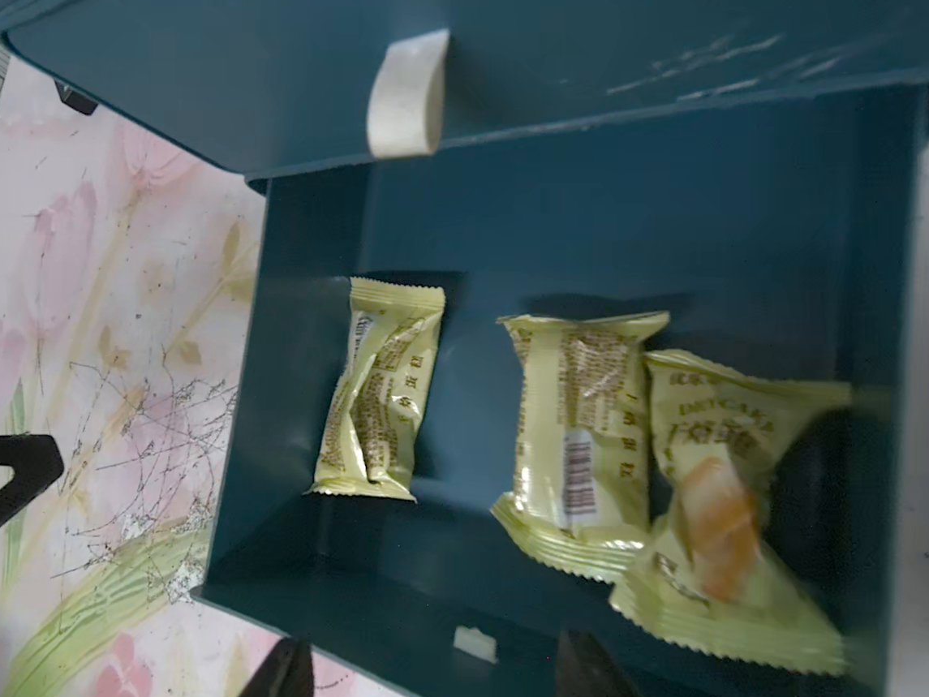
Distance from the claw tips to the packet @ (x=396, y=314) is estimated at 14.1 cm.
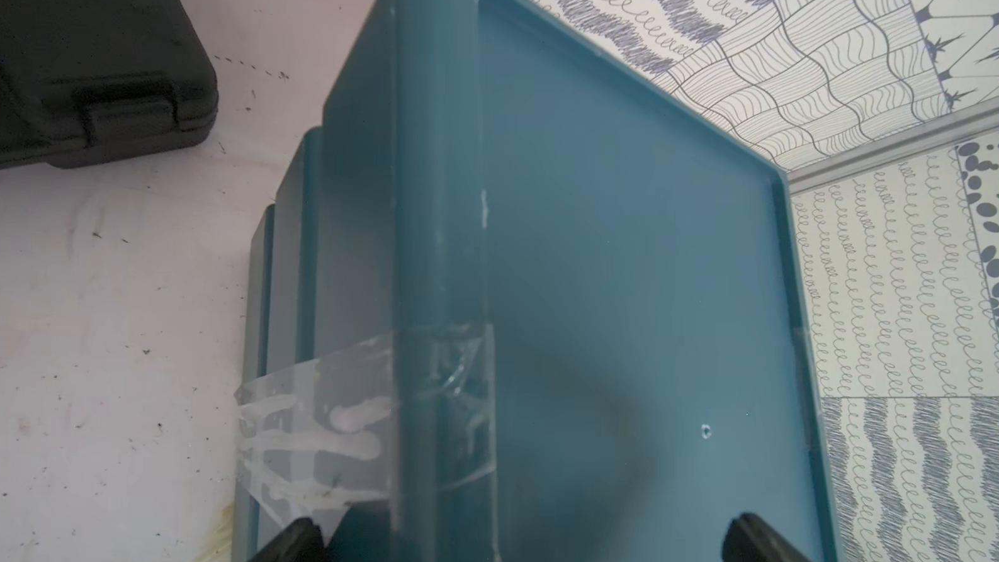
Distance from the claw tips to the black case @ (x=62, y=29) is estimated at 24.8 cm.
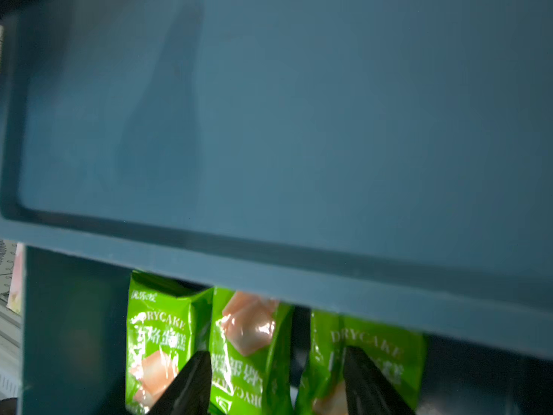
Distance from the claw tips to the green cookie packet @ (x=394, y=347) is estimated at 4.4 cm.
